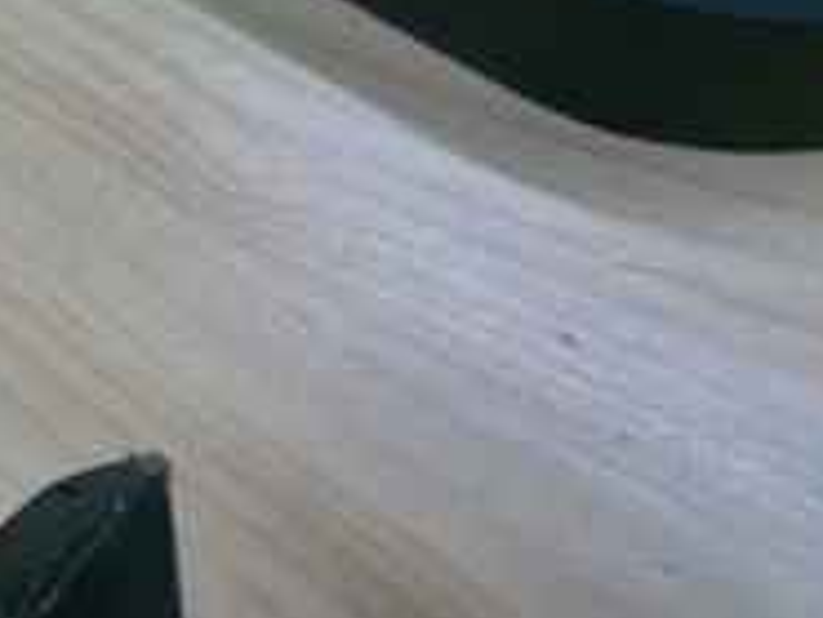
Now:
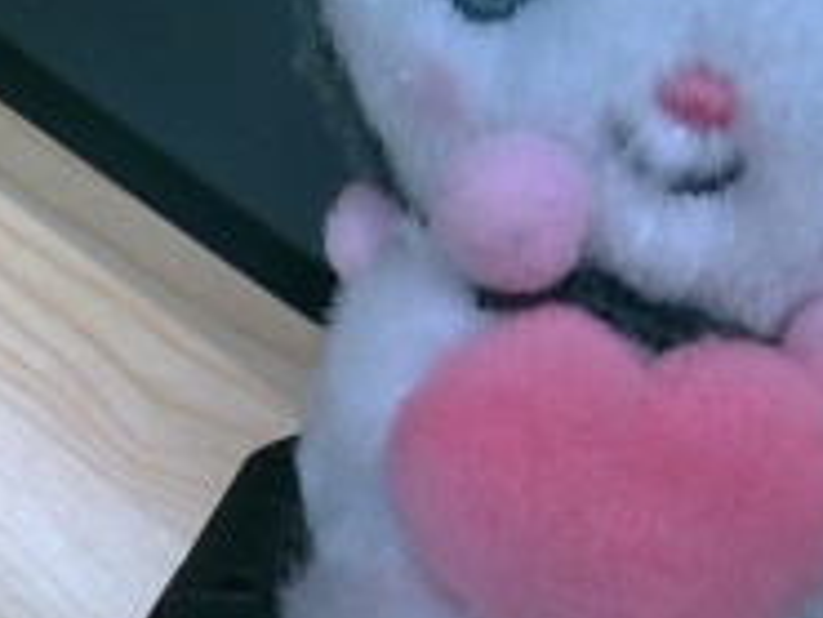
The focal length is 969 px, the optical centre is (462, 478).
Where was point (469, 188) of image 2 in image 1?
out of view
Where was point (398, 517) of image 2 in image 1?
out of view
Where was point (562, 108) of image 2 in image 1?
out of view
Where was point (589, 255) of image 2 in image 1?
out of view
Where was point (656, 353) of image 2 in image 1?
out of view
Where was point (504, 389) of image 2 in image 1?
out of view
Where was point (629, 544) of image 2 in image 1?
out of view
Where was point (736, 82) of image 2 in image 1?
out of view
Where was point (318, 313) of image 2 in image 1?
[432, 34]
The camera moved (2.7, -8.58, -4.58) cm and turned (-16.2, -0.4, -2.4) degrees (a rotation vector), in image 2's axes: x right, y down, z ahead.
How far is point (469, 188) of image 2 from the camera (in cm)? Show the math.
Match in image 1: out of view, so can't triangulate
Depth by eye ≈ 6.4 cm
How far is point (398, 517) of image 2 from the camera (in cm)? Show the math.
Match in image 1: out of view, so can't triangulate
Depth by eye ≈ 7.2 cm
